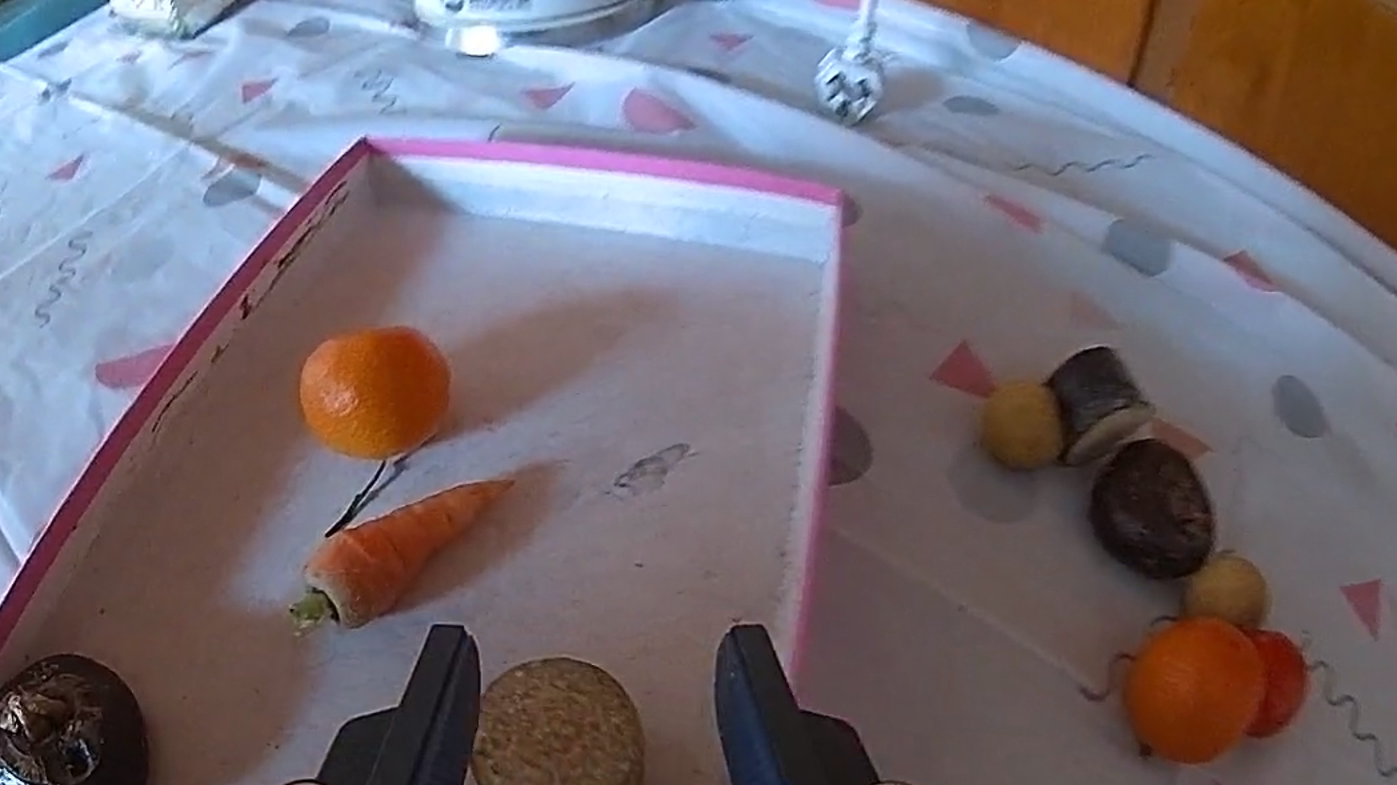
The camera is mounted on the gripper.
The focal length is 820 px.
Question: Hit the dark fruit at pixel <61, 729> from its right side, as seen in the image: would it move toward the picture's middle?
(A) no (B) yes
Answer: (A) no

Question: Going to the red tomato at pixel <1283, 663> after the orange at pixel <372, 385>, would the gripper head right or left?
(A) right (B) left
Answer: (A) right

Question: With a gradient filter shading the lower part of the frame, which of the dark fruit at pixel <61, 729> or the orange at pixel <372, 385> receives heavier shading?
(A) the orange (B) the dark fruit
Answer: (B) the dark fruit

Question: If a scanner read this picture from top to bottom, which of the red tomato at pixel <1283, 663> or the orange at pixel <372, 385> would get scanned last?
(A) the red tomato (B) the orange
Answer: (A) the red tomato

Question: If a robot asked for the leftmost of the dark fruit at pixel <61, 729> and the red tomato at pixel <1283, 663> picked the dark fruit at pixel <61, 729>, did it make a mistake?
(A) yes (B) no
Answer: (B) no

